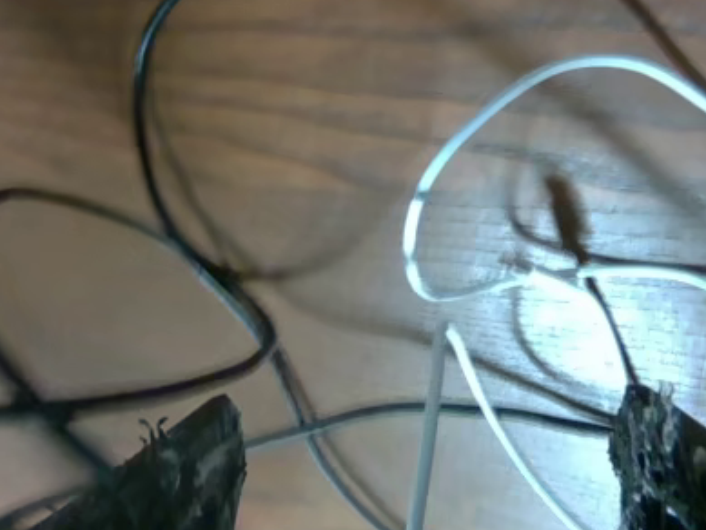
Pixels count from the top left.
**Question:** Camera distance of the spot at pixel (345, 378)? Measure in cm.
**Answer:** Approximately 26.8 centimetres.

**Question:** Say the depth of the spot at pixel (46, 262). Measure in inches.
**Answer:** It's about 14.2 inches away.

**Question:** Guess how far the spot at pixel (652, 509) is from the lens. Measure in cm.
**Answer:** 8.1 centimetres.

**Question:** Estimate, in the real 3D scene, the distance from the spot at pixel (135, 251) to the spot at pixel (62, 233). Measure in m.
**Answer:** That's roughly 0.057 metres.

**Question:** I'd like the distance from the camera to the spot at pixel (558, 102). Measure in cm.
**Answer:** About 16.4 centimetres.

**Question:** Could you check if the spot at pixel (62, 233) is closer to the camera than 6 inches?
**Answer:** No

